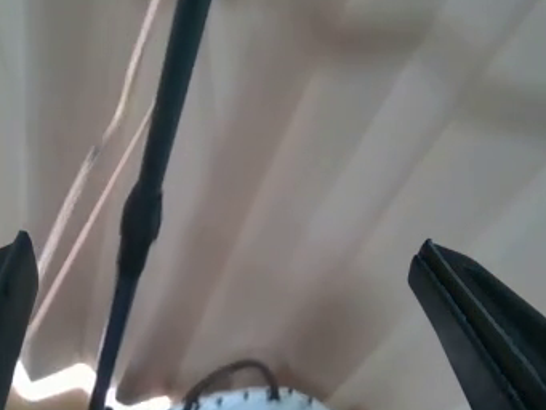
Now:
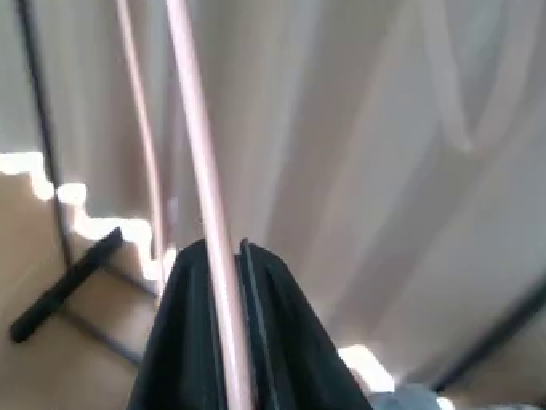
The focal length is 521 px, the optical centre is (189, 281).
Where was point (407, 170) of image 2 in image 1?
[41, 197]
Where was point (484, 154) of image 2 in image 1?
[98, 175]
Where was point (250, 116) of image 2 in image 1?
out of view
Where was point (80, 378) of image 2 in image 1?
out of view
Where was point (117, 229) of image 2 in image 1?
out of view
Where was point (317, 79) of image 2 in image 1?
out of view
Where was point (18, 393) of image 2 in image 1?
out of view
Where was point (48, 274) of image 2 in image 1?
out of view
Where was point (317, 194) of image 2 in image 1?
out of view
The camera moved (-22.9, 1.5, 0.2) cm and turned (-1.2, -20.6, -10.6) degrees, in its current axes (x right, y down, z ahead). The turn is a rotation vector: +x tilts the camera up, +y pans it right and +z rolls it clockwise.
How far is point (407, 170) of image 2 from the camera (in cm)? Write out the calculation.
In image 1: (41, 197)
Lens distortion: small
Without the rotation = (41, 197) rotated by (1.2, 20.6, 10.6) degrees = (249, 180)
Disparity in x = 249 - 407 = -158 px
Pixels from centre = 249 - 189 = 60 px
Depth = (focal length * move right - pixels from centre * move ahead) / disparity = (521 * (-22.9) - 60 * 0.2) / (-158) = (-11930.9 - 12) / (-158) = -11942.9 / (-158) = 75.6 cm
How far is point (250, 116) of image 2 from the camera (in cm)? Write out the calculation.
In image 1: out of view, so can't triangulate
Estimated depth ≈ 80.6 cm
